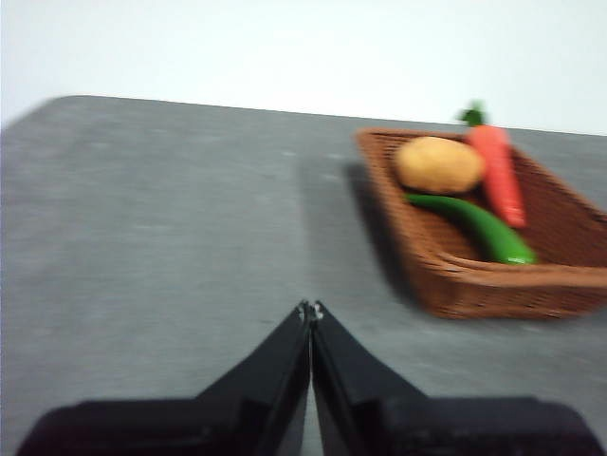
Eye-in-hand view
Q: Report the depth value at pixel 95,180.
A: Roughly 44.1 cm from the viewpoint.
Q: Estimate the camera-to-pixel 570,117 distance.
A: Close to 83.1 cm.
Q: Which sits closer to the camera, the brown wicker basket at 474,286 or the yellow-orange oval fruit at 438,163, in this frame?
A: That would be the brown wicker basket.
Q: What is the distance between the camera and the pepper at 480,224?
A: Depth: 38.0 cm.
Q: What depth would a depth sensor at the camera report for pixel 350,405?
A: Roughly 7.5 cm.
